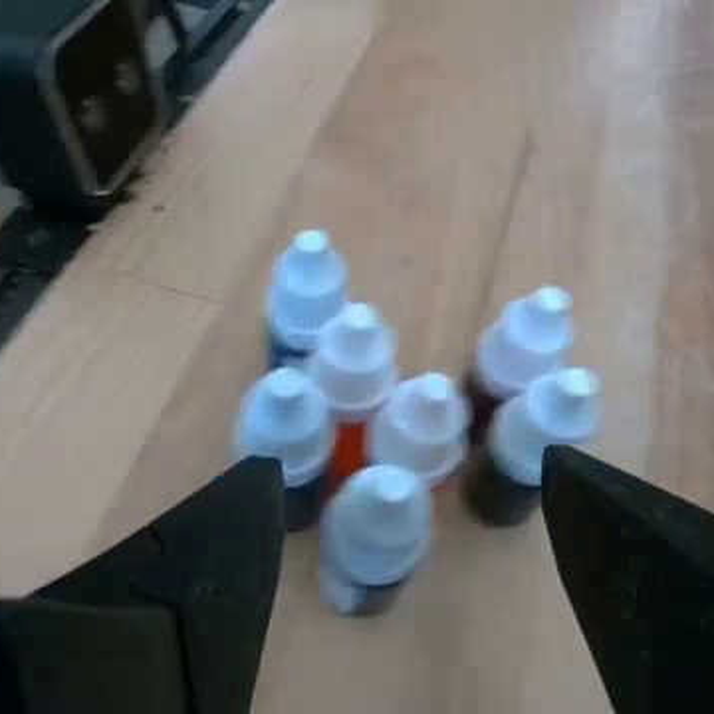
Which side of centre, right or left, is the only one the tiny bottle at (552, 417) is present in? right
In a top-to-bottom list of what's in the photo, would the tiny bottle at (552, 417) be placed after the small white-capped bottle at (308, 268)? yes
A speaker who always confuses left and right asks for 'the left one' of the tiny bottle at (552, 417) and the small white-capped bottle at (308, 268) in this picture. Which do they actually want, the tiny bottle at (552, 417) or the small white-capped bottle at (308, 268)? the tiny bottle
